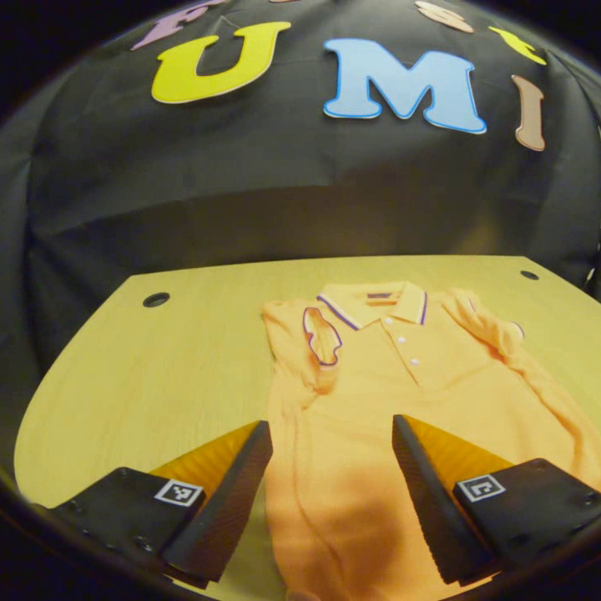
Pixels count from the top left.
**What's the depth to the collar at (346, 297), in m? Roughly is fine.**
0.43 meters, roughly.

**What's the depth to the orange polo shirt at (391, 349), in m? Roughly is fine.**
0.34 meters, roughly.

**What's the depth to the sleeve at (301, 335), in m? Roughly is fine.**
0.34 meters, roughly.

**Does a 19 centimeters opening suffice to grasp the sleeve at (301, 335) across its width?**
Yep

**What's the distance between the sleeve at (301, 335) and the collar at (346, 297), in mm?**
Estimated: 126 millimeters.

